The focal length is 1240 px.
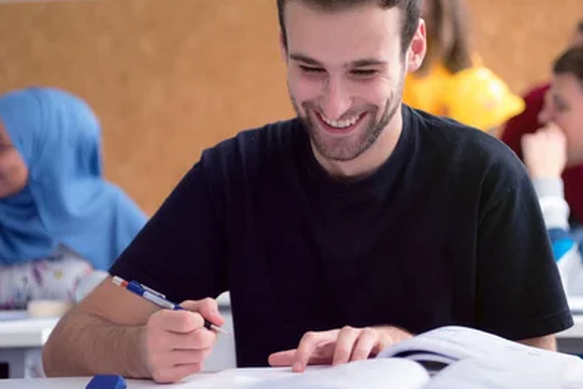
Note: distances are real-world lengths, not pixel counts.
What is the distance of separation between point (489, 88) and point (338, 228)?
211 centimetres

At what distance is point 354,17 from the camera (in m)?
1.56

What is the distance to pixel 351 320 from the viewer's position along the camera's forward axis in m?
1.66

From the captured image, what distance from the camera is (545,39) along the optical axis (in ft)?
20.8

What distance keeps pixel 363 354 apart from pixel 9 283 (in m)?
2.09

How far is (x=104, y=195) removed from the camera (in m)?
3.45

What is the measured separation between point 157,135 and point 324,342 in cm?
558

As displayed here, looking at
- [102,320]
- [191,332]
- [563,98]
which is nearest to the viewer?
[191,332]

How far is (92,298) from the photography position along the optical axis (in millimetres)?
1676

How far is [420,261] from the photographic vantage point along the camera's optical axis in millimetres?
1649

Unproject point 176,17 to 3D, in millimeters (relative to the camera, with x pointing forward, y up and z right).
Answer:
(6767, 964, -622)

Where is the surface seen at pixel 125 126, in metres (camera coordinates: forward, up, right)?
(6.89, 0.38, -0.92)

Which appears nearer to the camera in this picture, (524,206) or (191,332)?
(191,332)

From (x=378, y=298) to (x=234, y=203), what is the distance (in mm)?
243

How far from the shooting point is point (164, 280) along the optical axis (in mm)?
1709

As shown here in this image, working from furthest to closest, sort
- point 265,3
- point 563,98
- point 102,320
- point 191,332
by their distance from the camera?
point 265,3 > point 563,98 > point 102,320 > point 191,332

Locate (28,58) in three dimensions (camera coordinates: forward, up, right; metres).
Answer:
(6.97, 0.76, -1.46)

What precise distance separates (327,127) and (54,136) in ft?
6.52

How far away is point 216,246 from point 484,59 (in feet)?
15.9

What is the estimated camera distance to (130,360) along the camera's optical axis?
145 cm

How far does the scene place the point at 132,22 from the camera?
6827 mm

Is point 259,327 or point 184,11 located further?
point 184,11

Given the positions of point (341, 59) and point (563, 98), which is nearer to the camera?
point (341, 59)
